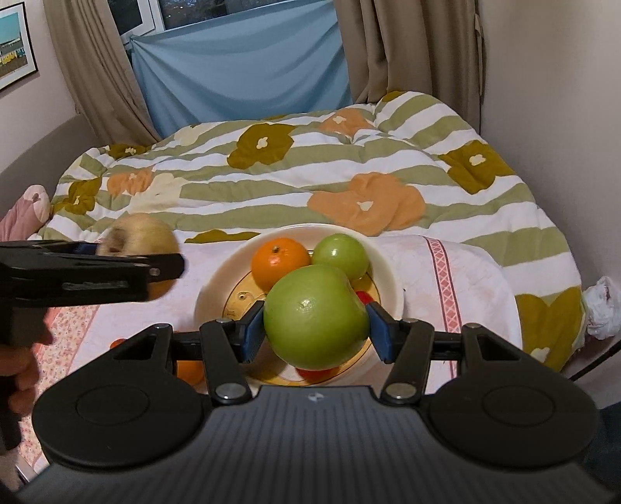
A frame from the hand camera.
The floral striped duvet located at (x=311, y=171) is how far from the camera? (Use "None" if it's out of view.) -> Its depth is about 31.4in.
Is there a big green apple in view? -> yes
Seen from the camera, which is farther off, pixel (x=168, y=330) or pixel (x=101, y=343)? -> Pixel (x=101, y=343) is further away.
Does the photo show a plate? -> yes
